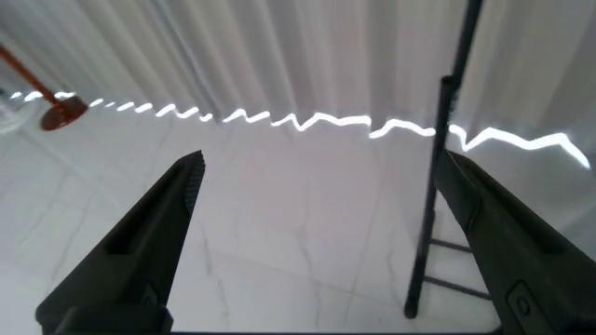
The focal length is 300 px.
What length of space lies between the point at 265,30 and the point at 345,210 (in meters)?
0.833

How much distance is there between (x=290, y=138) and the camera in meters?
1.581

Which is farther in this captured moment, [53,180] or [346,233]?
[53,180]

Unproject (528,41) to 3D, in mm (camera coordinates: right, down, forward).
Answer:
(778, -427, 1017)

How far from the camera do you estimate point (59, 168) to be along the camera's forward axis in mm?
1876

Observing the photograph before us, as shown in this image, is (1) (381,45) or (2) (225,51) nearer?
(1) (381,45)

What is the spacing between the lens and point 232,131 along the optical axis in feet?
5.618

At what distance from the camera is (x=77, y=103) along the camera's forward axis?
2212 millimetres

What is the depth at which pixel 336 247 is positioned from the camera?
1.166m

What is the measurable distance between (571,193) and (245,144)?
1391mm

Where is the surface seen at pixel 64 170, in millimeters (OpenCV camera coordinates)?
(-1426, 16, 1850)

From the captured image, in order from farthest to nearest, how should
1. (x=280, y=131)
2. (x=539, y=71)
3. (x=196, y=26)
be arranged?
(x=280, y=131), (x=196, y=26), (x=539, y=71)

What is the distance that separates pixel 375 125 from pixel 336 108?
217 millimetres

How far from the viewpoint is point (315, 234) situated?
1.219 m

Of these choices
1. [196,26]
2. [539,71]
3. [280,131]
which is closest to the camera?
[539,71]

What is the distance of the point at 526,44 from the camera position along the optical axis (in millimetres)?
1028

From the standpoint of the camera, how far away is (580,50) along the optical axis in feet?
3.190

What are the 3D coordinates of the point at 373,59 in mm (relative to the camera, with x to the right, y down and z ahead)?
(308, -437, 1216)

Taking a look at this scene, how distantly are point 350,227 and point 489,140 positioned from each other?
0.723 m

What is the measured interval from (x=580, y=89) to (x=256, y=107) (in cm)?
138.0

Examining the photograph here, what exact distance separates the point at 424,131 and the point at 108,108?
2.076 meters

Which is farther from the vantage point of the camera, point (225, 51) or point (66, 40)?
point (66, 40)

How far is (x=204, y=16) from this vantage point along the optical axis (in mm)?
1310
